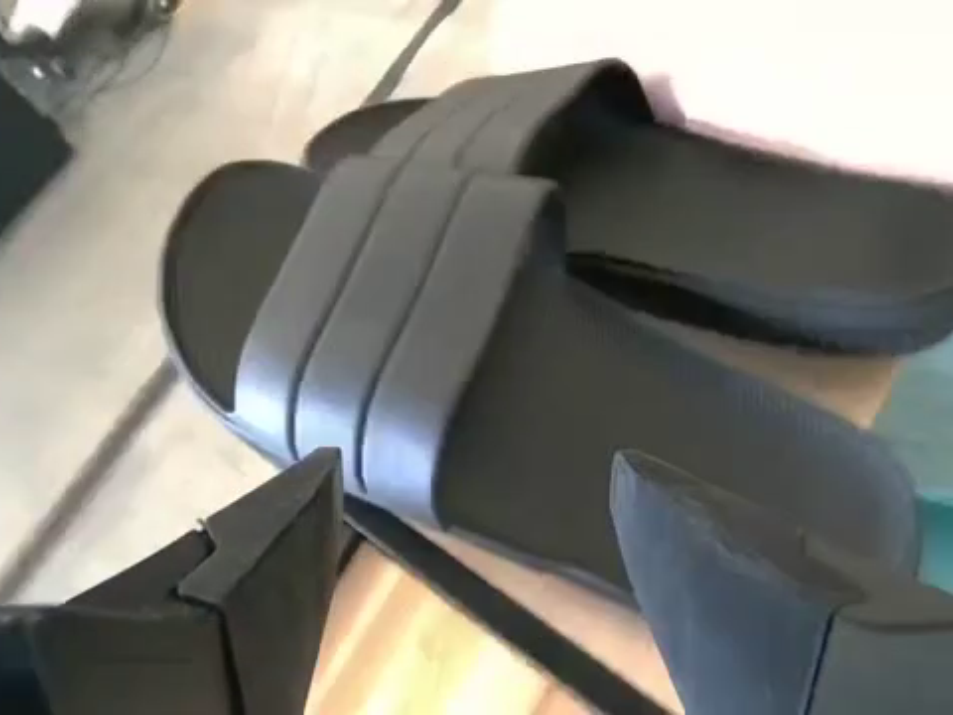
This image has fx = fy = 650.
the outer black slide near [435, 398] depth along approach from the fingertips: 8.5 centimeters
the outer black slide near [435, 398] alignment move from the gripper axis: 0.6 centimeters left and 2.2 centimeters down
